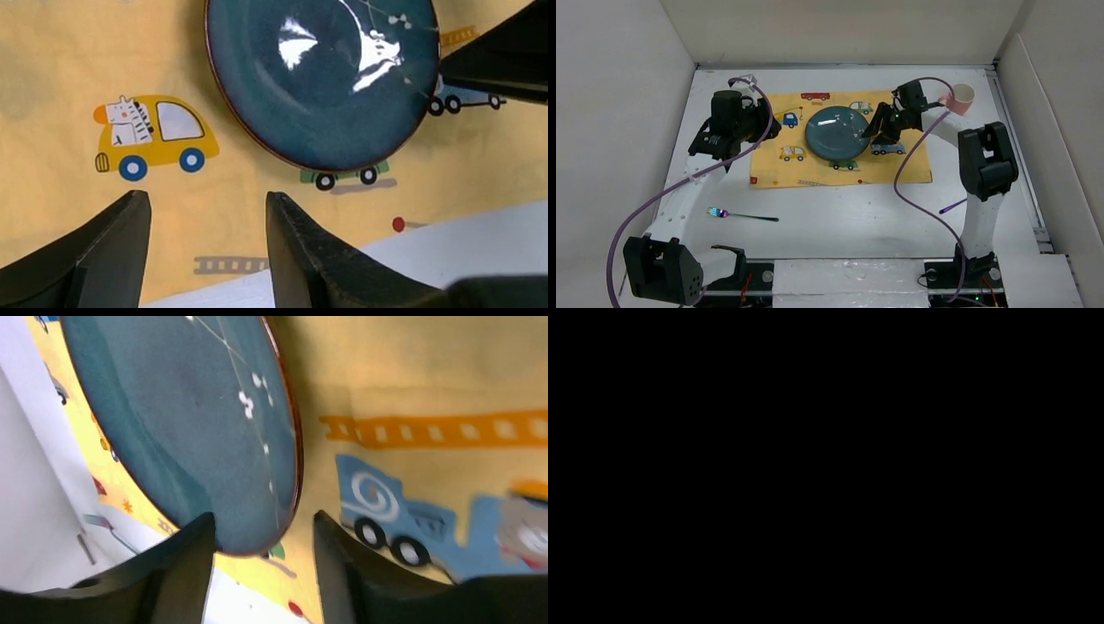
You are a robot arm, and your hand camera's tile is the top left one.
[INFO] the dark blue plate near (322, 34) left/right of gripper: Right.
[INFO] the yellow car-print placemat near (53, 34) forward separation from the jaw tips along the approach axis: 175 mm.
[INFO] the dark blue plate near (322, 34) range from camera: 384 mm.
